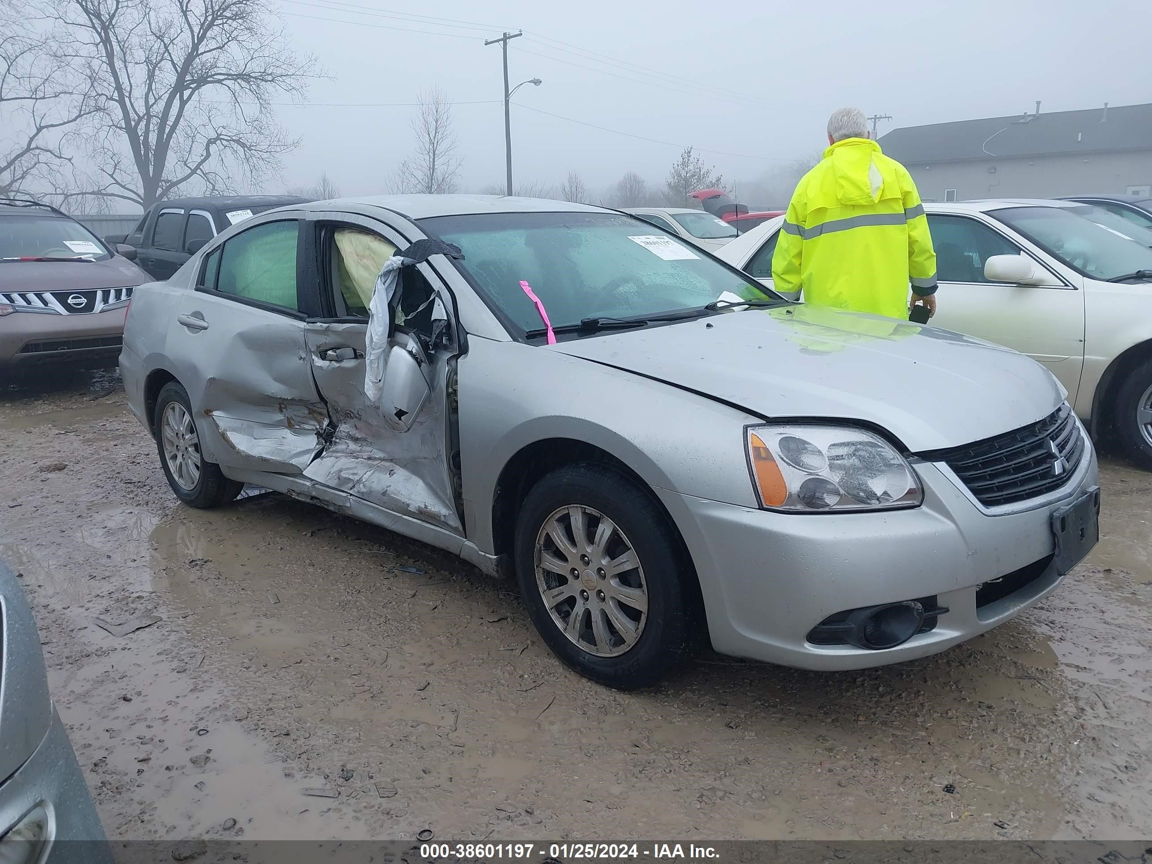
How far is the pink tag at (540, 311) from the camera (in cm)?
336.5
